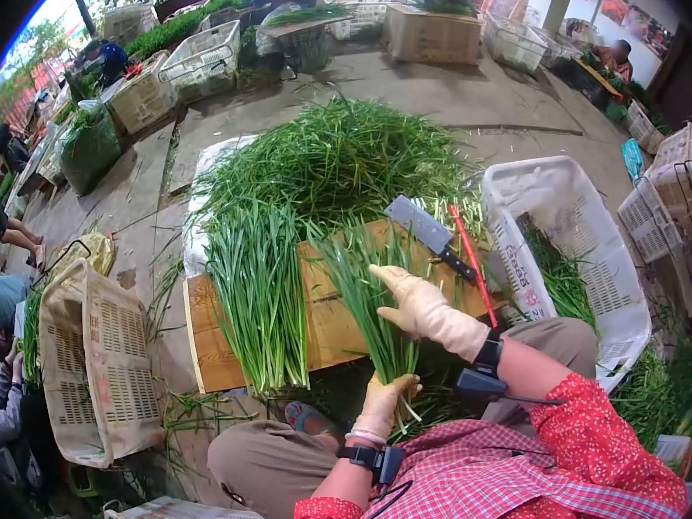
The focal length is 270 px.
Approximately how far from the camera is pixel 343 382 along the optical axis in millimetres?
695

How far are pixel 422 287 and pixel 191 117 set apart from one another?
1.826 meters

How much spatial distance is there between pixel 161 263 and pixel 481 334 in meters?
1.189

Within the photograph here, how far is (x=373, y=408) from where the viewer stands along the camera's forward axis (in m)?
0.400

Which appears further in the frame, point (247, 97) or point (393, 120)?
point (247, 97)

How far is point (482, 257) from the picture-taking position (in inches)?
24.15

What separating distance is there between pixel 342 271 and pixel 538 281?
0.441 metres

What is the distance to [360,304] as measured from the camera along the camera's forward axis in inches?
19.83

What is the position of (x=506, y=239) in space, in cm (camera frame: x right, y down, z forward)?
(40.5, -5.4, 59.1)

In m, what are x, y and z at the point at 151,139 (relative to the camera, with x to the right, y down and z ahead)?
(-1.340, -0.835, 1.346)

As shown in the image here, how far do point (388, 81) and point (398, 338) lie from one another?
1566 millimetres

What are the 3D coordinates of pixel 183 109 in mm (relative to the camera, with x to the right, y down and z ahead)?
(-1189, -1091, 1454)

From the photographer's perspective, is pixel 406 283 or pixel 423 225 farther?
pixel 423 225

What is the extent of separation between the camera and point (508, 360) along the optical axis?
0.295 m

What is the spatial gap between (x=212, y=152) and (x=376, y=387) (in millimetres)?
1304

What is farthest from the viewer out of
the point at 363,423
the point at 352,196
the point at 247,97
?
the point at 247,97

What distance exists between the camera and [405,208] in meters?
0.671

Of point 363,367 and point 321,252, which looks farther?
point 363,367

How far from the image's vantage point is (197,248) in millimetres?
919

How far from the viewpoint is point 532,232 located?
912 millimetres

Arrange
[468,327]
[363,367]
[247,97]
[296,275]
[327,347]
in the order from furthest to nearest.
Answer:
[247,97], [363,367], [296,275], [327,347], [468,327]

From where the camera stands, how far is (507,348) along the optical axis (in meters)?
0.302

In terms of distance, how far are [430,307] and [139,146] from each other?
2040 millimetres
